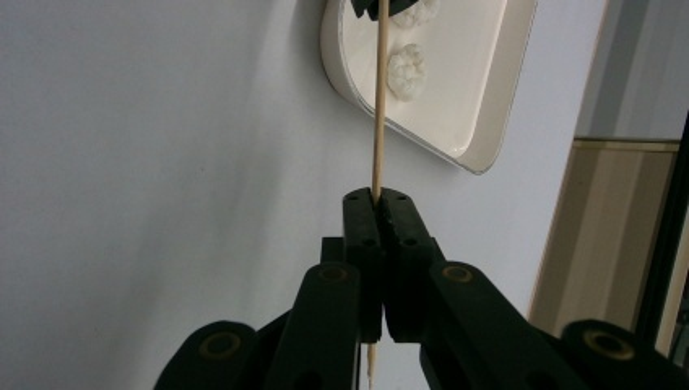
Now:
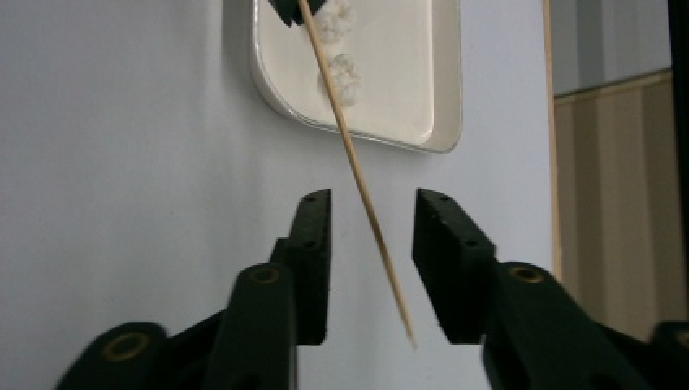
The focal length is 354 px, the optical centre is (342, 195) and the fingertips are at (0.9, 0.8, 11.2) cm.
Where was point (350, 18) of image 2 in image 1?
[432, 8]
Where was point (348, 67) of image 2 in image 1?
[416, 60]
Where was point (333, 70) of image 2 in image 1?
[400, 59]
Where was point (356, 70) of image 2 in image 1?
[423, 66]
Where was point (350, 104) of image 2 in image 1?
[405, 100]
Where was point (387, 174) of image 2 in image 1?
[417, 181]
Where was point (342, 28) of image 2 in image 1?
[422, 16]
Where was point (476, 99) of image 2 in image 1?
[513, 126]
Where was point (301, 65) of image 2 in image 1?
[371, 45]
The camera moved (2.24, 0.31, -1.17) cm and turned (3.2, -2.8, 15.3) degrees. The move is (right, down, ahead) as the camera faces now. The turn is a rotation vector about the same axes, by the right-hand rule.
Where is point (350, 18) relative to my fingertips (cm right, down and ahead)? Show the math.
In image 1: (432, 8)
Lens distortion: small
With the camera's turn undone = (432, 8) rotated by (-3.2, 2.8, -15.3) degrees = (398, 12)
Disparity in x = 398 − 350 = 48 px
Pixels from centre = 398 − 342 = 56 px
Depth = (focal length × move right − pixels from centre × move ahead) / disparity = (354 × 2.24 − 56 × (-1.17)) / 48 = (792.96 − (-65.52)) / 48 = 858.48 / 48 = 17.9 cm
Right of the camera = (x − centre x) × depth / focal length = (350 − 342) × 17.9 / 354 = 0.4 cm
Down from the camera = (y − centre y) × depth / focal length = (18 − 195) × 17.9 / 354 = -8.9 cm
Offset = (right, down, depth) − fingertips = (0.4, -8.9, 17.9) − (0.9, 0.8, 11.2) = (-0.5, -9.7, 6.7) cm
If I closed now, would that point be between the fingertips? no
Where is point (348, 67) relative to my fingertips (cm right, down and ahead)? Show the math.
In image 1: (416, 60)
Lens distortion: small
With the camera's turn undone = (416, 60) rotated by (-3.2, 2.8, -15.3) degrees = (397, 64)
Disparity in x = 397 − 348 = 49 px
Pixels from centre = 397 − 342 = 55 px
Depth = (focal length × move right − pixels from centre × move ahead) / disparity = (354 × 2.24 − 55 × (-1.17)) / 49 = (792.96 − (-64.35)) / 49 = 857.31 / 49 = 17.5 cm
Right of the camera = (x − centre x) × depth / focal length = (348 − 342) × 17.5 / 354 = 0.3 cm
Down from the camera = (y − centre y) × depth / focal length = (67 − 195) × 17.5 / 354 = -6.3 cm
Offset = (right, down, depth) − fingertips = (0.3, -6.3, 17.5) − (0.9, 0.8, 11.2) = (-0.6, -7.1, 6.3) cm
If I closed now, would that point be between the fingertips? no
